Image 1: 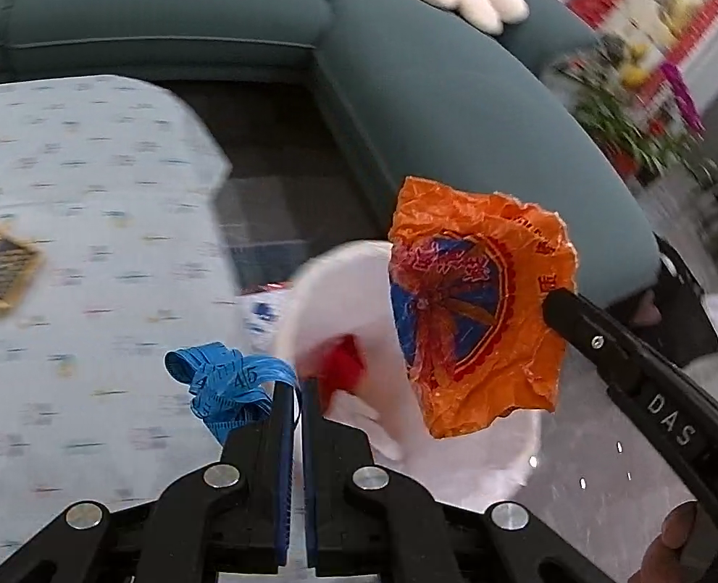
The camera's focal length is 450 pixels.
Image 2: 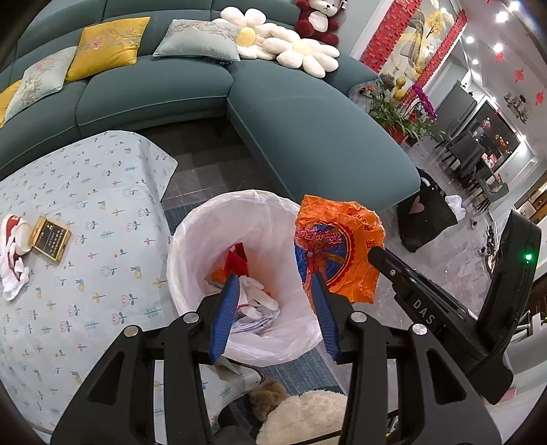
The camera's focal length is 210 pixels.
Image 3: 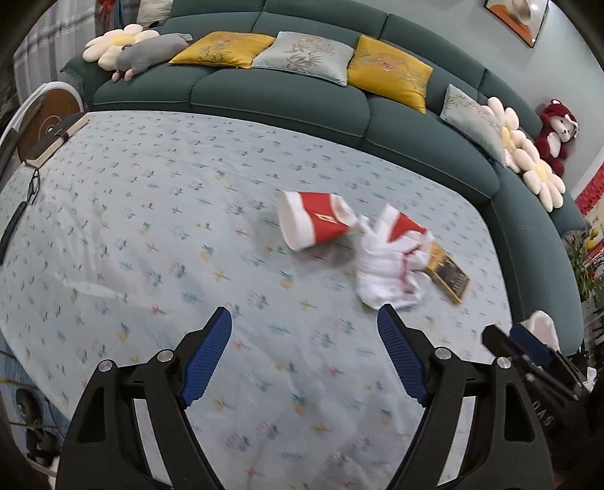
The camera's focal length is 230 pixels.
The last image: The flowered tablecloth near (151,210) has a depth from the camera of 26.1 cm.
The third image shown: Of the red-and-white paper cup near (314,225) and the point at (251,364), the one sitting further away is the red-and-white paper cup near (314,225).
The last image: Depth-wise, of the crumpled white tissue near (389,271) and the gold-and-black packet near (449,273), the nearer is the crumpled white tissue.
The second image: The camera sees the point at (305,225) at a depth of 19.2 cm.
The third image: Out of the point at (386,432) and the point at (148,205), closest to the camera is the point at (386,432).
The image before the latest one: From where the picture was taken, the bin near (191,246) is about 28.6 cm away.
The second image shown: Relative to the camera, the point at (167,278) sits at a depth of 21.3 cm.
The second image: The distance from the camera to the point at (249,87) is 72.2 cm.
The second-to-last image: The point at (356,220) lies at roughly 18.1 cm from the camera.
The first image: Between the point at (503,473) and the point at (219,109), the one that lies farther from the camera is the point at (219,109).
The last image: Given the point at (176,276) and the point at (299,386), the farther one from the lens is the point at (176,276).
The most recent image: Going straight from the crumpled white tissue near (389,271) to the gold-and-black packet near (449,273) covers 12.4 cm.
